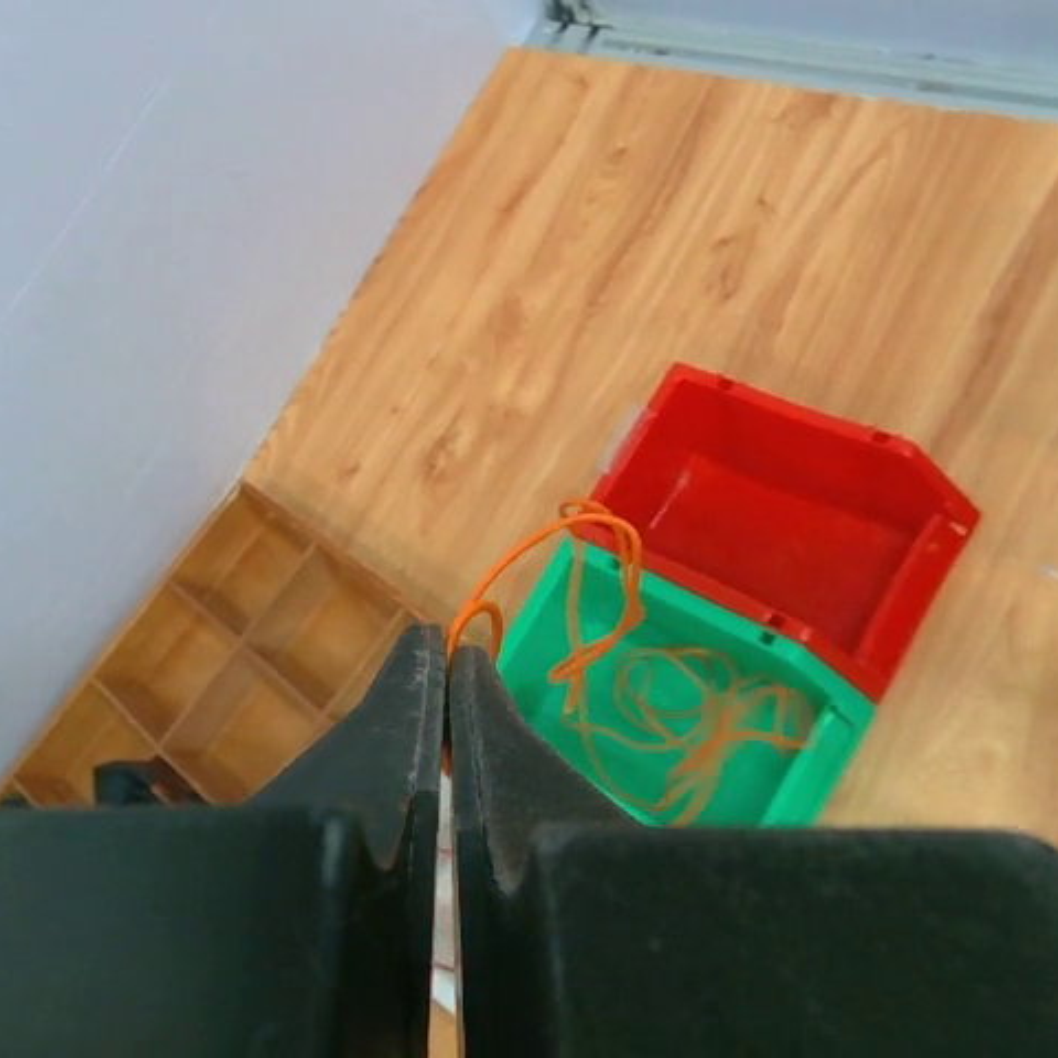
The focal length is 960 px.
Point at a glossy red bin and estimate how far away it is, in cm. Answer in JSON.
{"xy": [803, 519], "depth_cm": 56.7}
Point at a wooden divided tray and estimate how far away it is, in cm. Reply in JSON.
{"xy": [239, 666], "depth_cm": 63.0}
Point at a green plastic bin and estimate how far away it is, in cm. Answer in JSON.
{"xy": [776, 783], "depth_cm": 51.6}
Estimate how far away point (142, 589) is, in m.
0.701
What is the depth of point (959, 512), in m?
0.499
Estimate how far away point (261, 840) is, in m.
0.034
